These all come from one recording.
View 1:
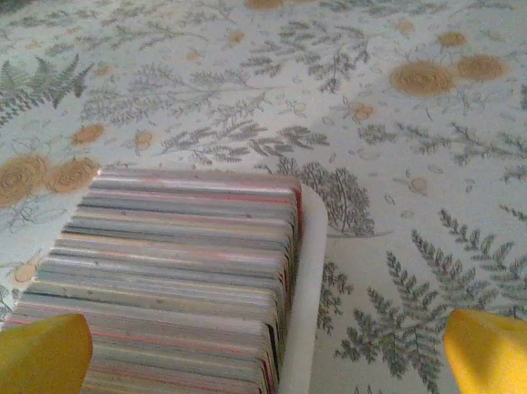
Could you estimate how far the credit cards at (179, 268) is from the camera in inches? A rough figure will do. 5 inches.
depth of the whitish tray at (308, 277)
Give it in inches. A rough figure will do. 5 inches.
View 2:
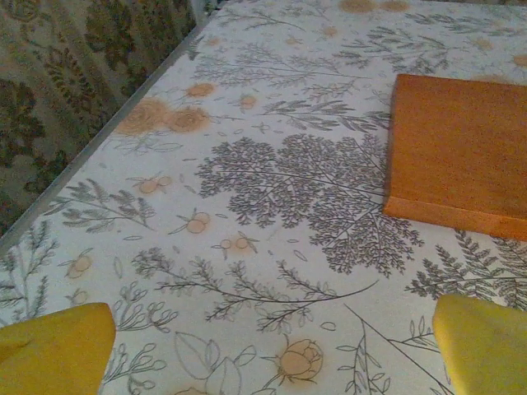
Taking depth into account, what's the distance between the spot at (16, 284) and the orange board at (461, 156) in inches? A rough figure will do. 10 inches.
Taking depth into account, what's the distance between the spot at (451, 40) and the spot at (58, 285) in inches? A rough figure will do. 14 inches.
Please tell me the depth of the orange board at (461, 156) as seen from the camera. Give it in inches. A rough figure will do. 7 inches.
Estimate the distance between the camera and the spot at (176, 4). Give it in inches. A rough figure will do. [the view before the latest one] 14 inches.
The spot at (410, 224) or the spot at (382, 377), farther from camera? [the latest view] The spot at (410, 224).
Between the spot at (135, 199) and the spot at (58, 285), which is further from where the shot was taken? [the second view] The spot at (135, 199).
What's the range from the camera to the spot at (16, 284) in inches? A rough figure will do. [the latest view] 7 inches.
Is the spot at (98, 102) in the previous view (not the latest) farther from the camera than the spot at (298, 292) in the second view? Yes.
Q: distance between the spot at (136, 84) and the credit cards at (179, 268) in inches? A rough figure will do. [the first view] 8 inches.
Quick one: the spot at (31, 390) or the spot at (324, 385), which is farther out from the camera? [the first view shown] The spot at (324, 385).
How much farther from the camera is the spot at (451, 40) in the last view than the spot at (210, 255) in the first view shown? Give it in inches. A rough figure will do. 7 inches.
